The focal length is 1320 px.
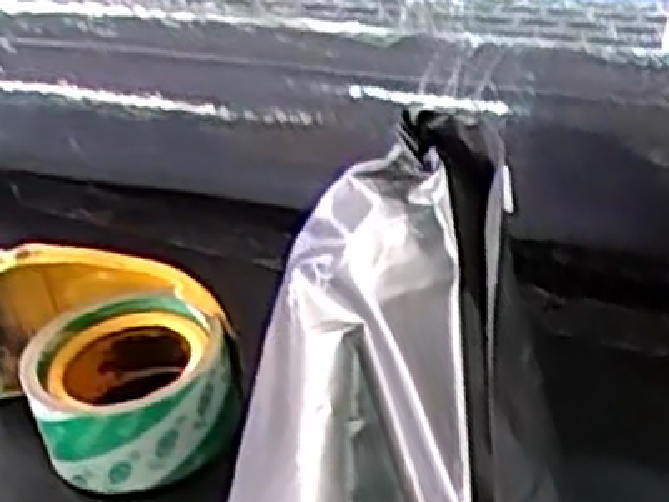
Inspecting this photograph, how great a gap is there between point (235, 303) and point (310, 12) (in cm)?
20.8

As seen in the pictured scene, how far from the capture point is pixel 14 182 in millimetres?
808

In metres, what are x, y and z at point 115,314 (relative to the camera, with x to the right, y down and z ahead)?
(-0.098, 0.029, 0.610)

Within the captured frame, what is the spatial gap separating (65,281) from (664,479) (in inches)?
11.70

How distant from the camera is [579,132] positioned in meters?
0.627

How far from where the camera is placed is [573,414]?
559 mm

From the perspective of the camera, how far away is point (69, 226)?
76.3 cm

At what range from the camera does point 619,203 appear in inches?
25.01

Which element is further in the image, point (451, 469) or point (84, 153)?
point (84, 153)

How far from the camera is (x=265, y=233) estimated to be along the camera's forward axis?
0.716 meters

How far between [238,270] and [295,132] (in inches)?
3.37

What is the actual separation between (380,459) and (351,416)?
2.0 centimetres

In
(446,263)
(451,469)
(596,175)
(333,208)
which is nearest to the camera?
(451,469)

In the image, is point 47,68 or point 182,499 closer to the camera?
point 182,499

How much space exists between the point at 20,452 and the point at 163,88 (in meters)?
0.214

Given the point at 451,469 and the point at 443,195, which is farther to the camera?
the point at 443,195

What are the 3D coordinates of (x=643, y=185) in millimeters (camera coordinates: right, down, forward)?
(149, -32, 627)

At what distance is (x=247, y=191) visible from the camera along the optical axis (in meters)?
0.741

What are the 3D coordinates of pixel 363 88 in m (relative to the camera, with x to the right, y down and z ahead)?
(0.015, -0.084, 0.682)

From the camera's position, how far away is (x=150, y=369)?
0.642 m

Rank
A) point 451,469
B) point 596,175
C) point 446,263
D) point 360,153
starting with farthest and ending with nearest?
point 360,153
point 596,175
point 446,263
point 451,469

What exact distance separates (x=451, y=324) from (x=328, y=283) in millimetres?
77

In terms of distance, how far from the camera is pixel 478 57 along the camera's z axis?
2.140ft
